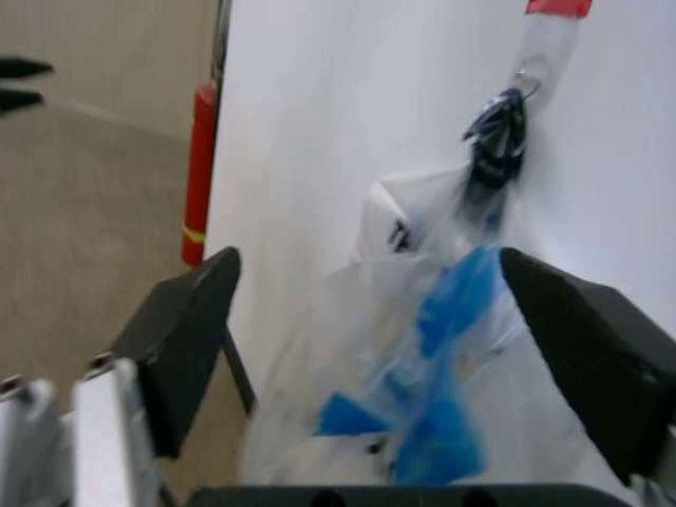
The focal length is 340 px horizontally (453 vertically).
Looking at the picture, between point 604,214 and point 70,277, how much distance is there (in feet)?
3.69

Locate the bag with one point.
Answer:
(423, 392)

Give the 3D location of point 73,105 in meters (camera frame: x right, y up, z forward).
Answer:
(-1.341, 0.580, 1.745)

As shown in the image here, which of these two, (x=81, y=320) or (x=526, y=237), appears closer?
(x=526, y=237)

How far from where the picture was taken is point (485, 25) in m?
0.33

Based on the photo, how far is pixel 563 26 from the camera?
0.27 metres

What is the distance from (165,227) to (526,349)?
49.15 inches

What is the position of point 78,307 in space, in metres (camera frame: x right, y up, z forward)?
(-0.637, -0.098, 0.846)

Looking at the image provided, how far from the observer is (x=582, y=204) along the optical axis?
0.27 metres

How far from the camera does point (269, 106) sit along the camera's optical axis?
0.70 meters

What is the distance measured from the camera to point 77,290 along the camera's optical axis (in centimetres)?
88.7

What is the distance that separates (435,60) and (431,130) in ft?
0.18

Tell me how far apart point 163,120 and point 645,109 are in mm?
2146

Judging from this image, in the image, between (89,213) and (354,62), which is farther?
(89,213)

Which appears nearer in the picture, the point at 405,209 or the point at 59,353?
the point at 405,209

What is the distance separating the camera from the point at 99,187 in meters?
1.29

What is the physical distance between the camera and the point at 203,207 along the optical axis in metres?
1.06

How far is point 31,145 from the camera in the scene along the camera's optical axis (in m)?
1.35
